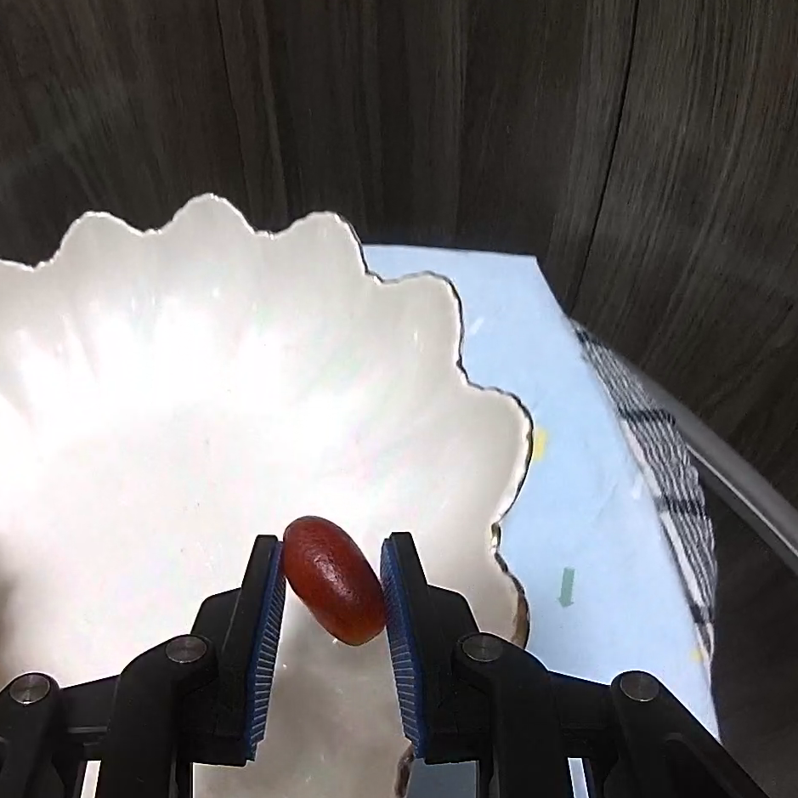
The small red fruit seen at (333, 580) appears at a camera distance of 10cm.
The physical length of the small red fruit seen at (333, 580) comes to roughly 3cm.
